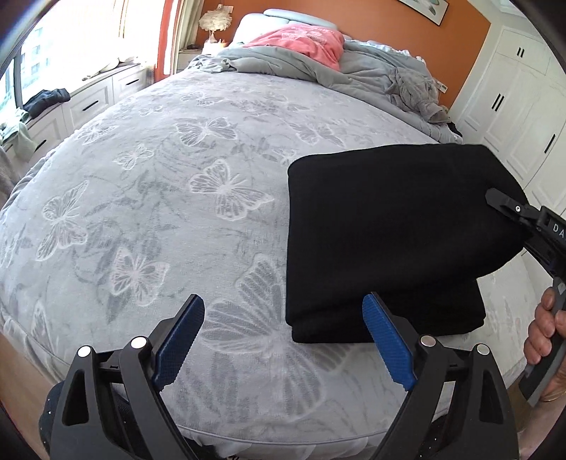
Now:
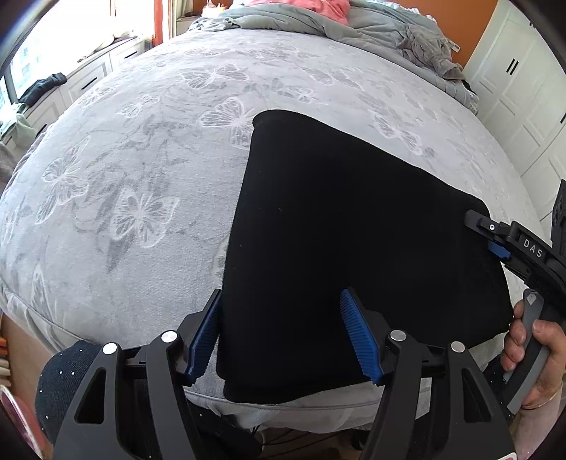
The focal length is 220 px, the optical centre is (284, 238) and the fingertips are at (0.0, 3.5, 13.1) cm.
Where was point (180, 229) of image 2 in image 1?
[170, 293]
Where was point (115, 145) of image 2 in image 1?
[112, 198]
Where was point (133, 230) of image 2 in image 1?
[130, 288]
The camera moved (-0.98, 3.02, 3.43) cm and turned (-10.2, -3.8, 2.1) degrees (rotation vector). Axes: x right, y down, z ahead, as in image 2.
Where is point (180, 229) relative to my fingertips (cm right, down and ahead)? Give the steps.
Match in image 1: (170, 293)
Lens distortion: too large to triangulate
Depth ≈ 16.8 cm
Right of the camera ≈ -8.6 cm
Down from the camera ≈ -0.7 cm
From the fingertips = (right, down, depth) − fingertips = (-8.6, -0.7, 16.8) − (0.0, 3.5, 13.1) = (-8.6, -4.2, 3.7) cm
Would closing now pinch that exact spot? no
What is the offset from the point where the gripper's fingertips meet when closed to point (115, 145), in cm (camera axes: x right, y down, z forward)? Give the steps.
Match in image 1: (112, 198)
Lens distortion: too large to triangulate
Depth ≈ 19.6 cm
Right of the camera ≈ -21.1 cm
Down from the camera ≈ -11.6 cm
From the fingertips = (right, down, depth) − fingertips = (-21.1, -11.6, 19.6) − (0.0, 3.5, 13.1) = (-21.1, -15.1, 6.5) cm
Would closing now pinch that exact spot? no
